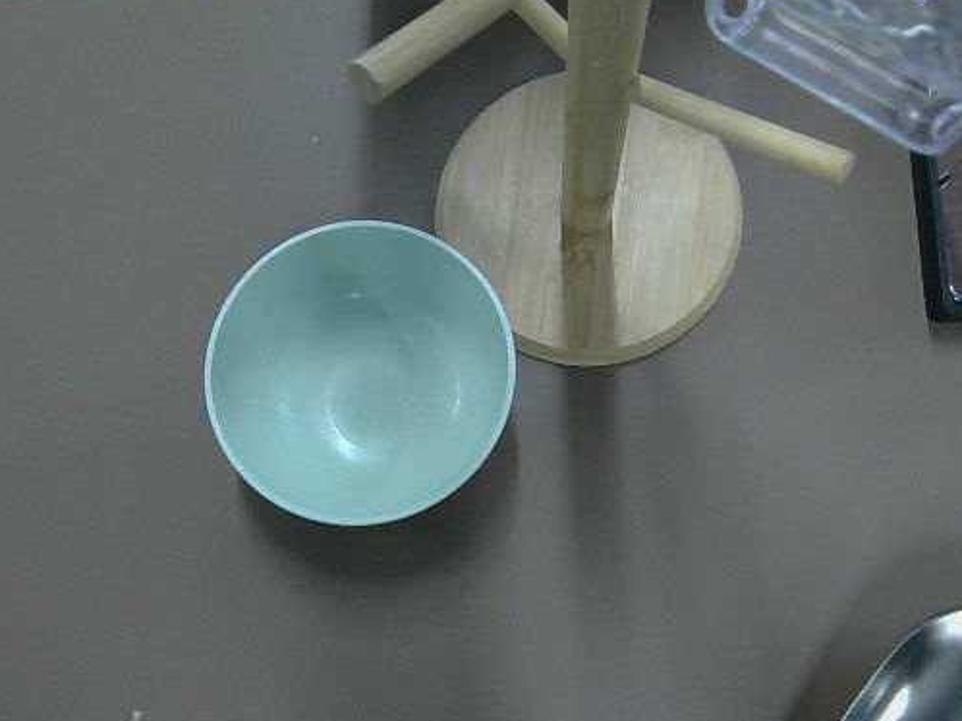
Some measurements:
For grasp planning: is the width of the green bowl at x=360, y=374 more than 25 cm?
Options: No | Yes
No
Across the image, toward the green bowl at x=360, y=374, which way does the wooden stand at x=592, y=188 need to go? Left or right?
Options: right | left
left
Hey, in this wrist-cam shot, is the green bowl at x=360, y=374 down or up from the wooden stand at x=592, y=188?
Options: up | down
down
